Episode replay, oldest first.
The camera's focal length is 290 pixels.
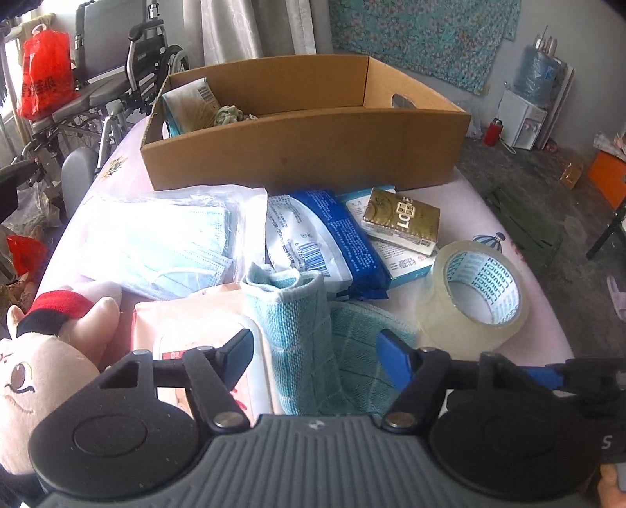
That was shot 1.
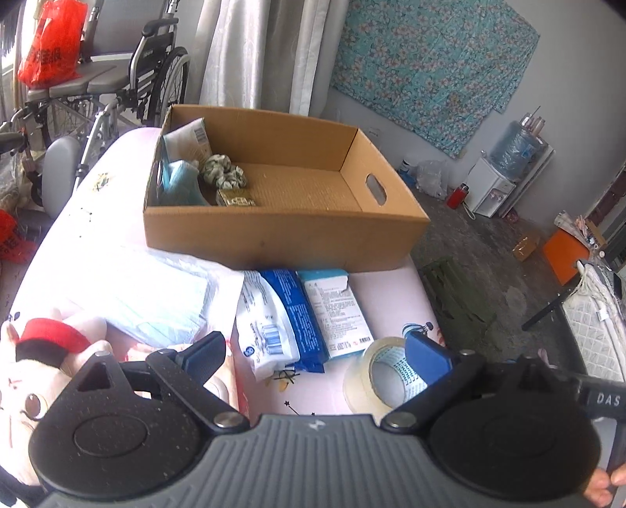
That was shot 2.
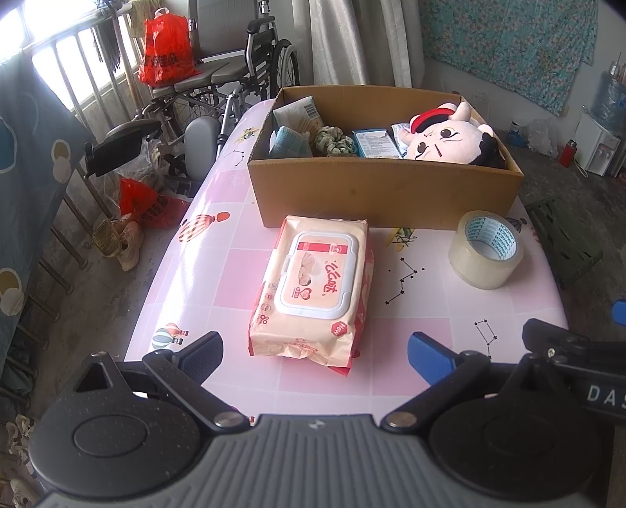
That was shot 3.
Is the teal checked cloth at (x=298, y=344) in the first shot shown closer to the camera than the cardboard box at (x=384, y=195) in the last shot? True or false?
True.

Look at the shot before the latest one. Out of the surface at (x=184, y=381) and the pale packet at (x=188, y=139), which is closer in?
The surface at (x=184, y=381).

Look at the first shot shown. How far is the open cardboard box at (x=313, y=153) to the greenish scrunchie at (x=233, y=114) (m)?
Approximately 0.21 metres.

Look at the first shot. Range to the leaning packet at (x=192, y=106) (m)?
Approximately 0.33 metres.

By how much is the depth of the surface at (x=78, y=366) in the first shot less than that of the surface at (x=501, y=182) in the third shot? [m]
0.20 metres.

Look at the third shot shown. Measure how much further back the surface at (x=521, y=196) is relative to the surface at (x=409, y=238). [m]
Approximately 0.75 metres.

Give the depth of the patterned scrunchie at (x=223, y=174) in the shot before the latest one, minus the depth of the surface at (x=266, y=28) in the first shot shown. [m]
-0.20 metres.

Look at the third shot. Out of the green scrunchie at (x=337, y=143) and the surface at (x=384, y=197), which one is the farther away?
The green scrunchie at (x=337, y=143).

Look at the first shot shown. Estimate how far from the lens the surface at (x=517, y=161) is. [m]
Approximately 1.45 metres.

